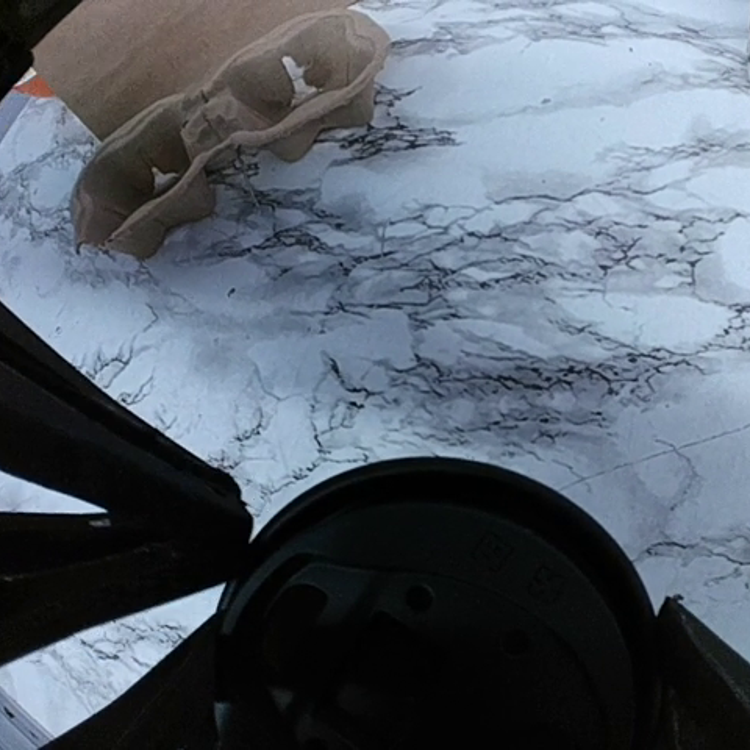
Q1. move needed by the fingertips to reach the brown napkin seen at column 119, row 55, gripper frame
A: left by 22 centimeters; up by 16 centimeters; forward by 29 centimeters
B: right by 22 centimeters; down by 16 centimeters; forward by 29 centimeters
C: left by 22 centimeters; down by 16 centimeters; forward by 29 centimeters
D: right by 22 centimeters; up by 16 centimeters; forward by 29 centimeters
A1. A: left by 22 centimeters; up by 16 centimeters; forward by 29 centimeters

Q2. To center the brown cup carrier seen at column 300, row 82 on the gripper's axis, what sideways and vertical motion is required?
A: left by 9 centimeters; down by 12 centimeters
B: right by 9 centimeters; up by 12 centimeters
C: left by 9 centimeters; up by 12 centimeters
D: right by 9 centimeters; down by 12 centimeters
A2. C: left by 9 centimeters; up by 12 centimeters

